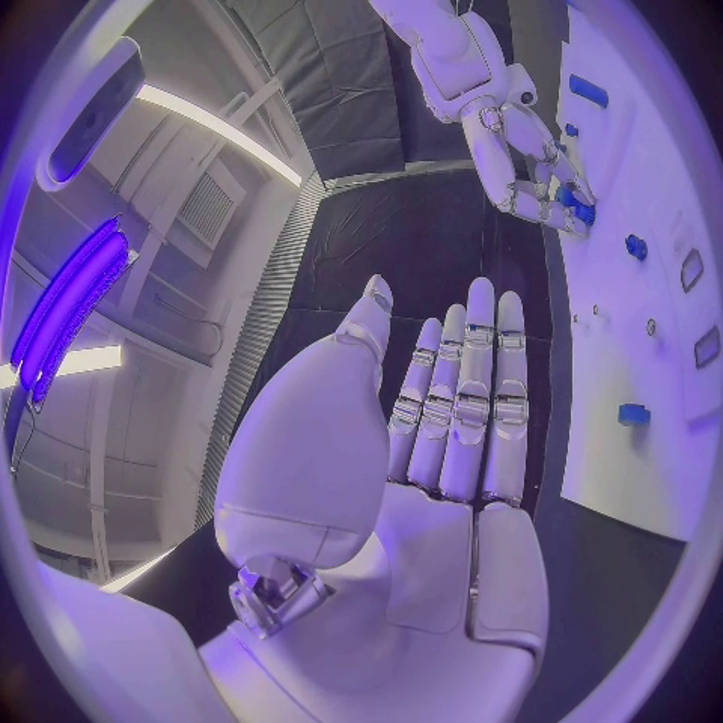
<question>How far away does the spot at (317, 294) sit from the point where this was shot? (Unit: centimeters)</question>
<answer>106.0 cm</answer>
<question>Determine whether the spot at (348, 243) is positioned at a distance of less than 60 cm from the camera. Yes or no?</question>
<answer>no</answer>
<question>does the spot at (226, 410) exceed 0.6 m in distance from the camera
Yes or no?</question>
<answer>yes</answer>
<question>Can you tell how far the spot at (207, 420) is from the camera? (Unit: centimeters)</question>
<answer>141.9 cm</answer>
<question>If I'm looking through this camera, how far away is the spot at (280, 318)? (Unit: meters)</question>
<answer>1.244 m</answer>
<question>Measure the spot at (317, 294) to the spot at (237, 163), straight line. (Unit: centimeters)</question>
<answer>198.6 cm</answer>
